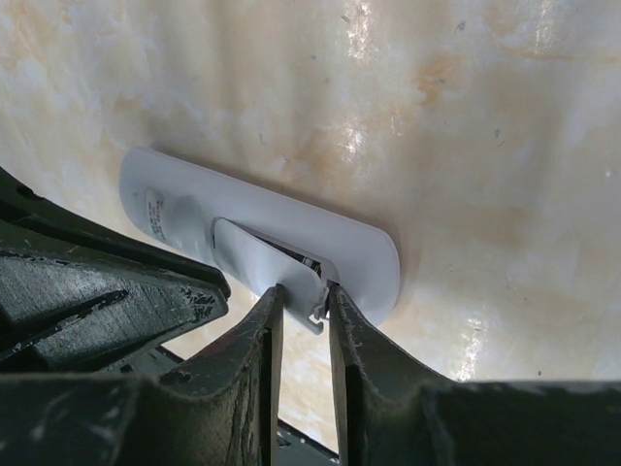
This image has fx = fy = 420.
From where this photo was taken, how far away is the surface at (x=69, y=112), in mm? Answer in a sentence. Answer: The depth of the surface at (x=69, y=112) is 239 mm.
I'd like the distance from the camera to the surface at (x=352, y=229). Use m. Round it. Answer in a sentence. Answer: The surface at (x=352, y=229) sits 0.15 m from the camera.
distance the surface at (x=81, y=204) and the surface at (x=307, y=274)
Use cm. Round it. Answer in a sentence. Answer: The actual distance between the surface at (x=81, y=204) and the surface at (x=307, y=274) is close to 21 cm.
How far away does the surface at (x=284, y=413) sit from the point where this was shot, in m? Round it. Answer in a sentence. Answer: The surface at (x=284, y=413) appears at a camera distance of 0.25 m.
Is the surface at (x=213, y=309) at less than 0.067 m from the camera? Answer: no
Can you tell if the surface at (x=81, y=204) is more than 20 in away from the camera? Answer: no
